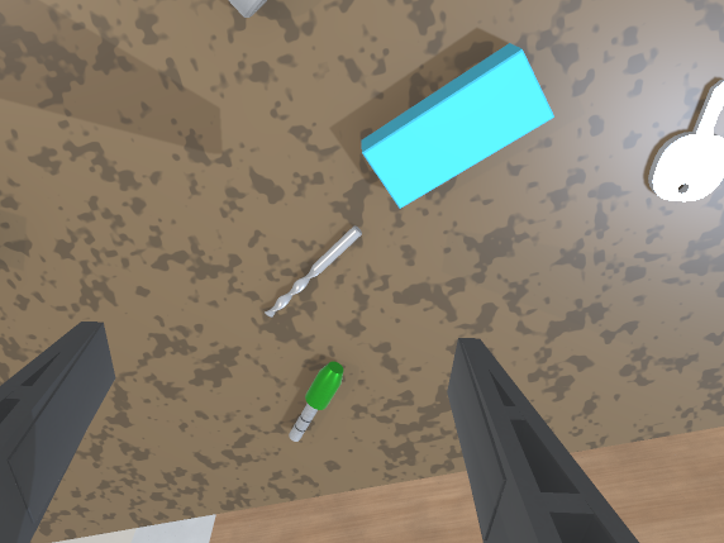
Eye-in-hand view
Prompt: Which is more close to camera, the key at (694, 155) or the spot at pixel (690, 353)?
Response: the key at (694, 155)

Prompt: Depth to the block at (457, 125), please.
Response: 177 mm

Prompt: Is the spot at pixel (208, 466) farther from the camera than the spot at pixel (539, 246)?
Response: yes

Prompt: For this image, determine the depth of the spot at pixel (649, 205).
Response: 211 mm

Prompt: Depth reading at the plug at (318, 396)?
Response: 247 mm

